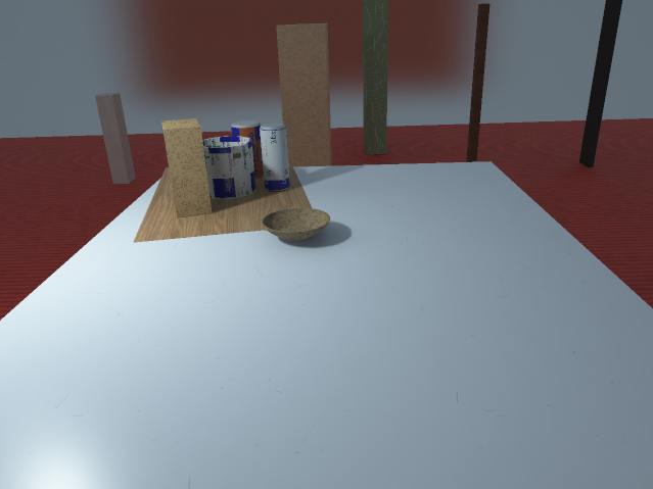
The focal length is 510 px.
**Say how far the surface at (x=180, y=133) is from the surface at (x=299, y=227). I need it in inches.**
10.5

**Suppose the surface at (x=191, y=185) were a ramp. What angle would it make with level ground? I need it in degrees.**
90

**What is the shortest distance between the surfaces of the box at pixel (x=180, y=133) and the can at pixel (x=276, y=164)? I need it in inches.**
4.8

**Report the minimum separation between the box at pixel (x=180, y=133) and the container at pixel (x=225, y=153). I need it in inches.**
0.4

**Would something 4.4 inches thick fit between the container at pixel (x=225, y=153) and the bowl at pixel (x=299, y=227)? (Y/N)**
Y.

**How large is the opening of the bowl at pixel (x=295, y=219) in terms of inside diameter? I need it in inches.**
4.2

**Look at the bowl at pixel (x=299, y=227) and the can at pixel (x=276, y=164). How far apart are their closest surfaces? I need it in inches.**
7.4

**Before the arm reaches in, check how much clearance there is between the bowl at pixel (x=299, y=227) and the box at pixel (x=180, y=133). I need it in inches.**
5.9

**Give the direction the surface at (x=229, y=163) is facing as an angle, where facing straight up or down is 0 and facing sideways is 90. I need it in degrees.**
90

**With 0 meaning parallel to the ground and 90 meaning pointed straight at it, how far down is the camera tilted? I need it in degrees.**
23

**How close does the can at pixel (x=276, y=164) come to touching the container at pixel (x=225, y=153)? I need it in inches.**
0.7

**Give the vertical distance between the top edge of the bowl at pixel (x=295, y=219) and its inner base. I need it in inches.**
0.9

